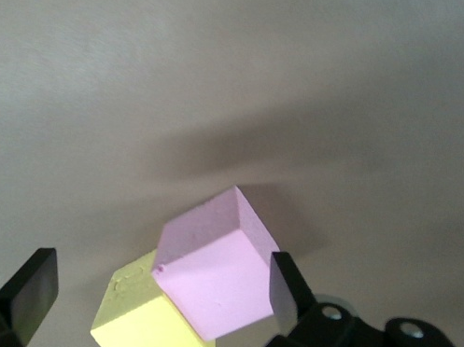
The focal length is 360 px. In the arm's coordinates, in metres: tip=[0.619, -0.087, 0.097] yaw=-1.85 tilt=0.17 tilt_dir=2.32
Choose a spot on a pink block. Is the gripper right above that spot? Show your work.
Pink block: pixel (216, 248)
Where the gripper would land: (184, 186)
Gap right in the picture ≈ 0.023 m
Gap up in the picture ≈ -0.014 m
Picture right, in the arm's axes = (cos(yaw), sin(yaw)) = (cos(-1.85), sin(-1.85)) = (-0.276, -0.961)
Picture up, in the arm's axes = (-sin(yaw), cos(yaw)) = (0.961, -0.276)
Move = gap right * picture right + gap up * picture up = 0.023 * (-0.276, -0.961) + (-0.014) * (0.961, -0.276) = (-0.020, -0.018) m
New position = tip + move = (0.619, -0.087) + (-0.020, -0.018) = (0.599, -0.105) m
Distance to move = sqrt((-0.020)^2 + (-0.018)^2) = 0.027 m
Lined up (within 0.02 m)? 0.027 >= 0.02, so no
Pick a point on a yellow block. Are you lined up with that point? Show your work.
Yellow block: pixel (137, 320)
Where the gripper would land: (184, 186)
Gap right in the picture ≈ -0.025 m
Gap up in the picture ≈ -0.064 m
Picture right, in the arm's axes = (cos(yaw), sin(yaw)) = (cos(-1.85), sin(-1.85)) = (-0.276, -0.961)
Picture up, in the arm's axes = (-sin(yaw), cos(yaw)) = (0.961, -0.276)
Move = gap right * picture right + gap up * picture up = -0.025 * (-0.276, -0.961) + (-0.064) * (0.961, -0.276) = (-0.055, 0.042) m
New position = tip + move = (0.619, -0.087) + (-0.055, 0.042) = (0.564, -0.045) m
Distance to move = sqrt((-0.055)^2 + 0.042^2) = 0.069 m
Lined up (within 0.02 m)? 0.069 >= 0.02, so no
